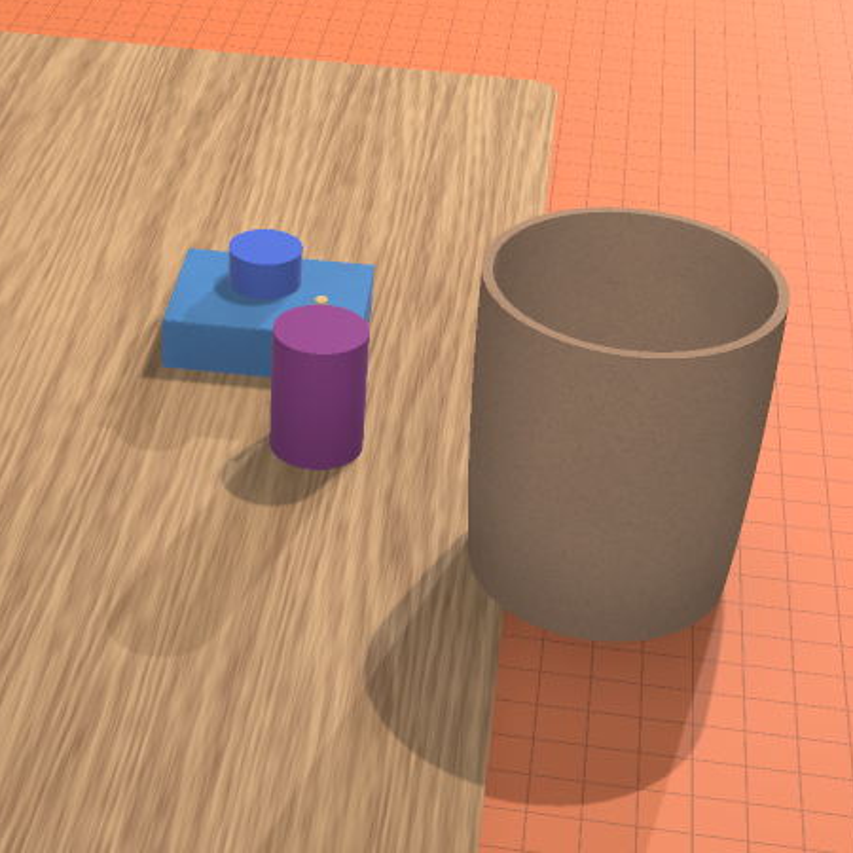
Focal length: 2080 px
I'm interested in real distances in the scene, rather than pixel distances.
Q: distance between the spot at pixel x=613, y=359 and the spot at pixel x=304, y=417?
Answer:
0.148 m
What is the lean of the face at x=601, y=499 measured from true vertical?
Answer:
2 degrees
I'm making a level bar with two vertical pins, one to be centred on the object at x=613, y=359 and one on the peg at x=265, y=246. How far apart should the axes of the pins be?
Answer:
0.178 m
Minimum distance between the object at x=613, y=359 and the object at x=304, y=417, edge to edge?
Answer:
0.049 m
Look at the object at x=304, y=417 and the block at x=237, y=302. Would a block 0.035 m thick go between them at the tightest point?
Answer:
no
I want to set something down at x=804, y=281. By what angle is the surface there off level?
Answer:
0 degrees
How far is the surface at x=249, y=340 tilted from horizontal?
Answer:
90 degrees
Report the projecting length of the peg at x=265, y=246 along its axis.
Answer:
0.014 m
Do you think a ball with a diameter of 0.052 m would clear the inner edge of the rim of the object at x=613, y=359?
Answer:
yes
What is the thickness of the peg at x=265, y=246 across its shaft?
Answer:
0.027 m
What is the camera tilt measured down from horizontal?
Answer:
33 degrees
